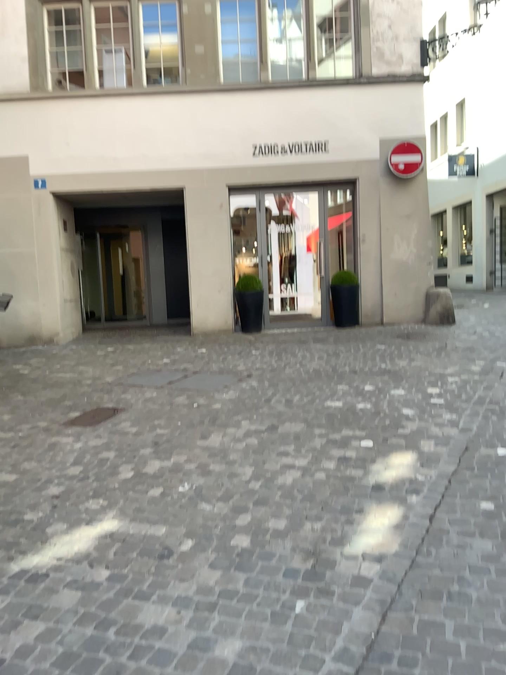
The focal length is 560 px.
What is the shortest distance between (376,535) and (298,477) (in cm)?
78

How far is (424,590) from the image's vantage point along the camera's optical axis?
7.24 feet

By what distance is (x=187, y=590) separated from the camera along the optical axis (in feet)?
7.58

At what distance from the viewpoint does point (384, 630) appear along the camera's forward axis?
2000mm

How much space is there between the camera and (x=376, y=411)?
450cm

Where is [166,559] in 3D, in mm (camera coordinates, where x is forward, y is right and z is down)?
(2553, -399, 1013)

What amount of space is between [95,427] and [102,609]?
2.41 meters

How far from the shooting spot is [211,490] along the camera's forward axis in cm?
323

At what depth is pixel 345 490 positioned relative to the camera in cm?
313

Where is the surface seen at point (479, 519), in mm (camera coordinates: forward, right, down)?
(2703, 1083, 882)

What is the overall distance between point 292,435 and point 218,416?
785 mm

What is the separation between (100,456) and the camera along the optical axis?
12.7 ft

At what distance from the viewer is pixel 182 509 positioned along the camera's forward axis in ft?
9.94

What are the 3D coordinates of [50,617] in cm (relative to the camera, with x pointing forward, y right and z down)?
(220, -80, 110)

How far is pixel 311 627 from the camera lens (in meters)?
2.04

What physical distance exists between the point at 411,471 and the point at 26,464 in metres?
2.52

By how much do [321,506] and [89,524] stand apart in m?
1.21
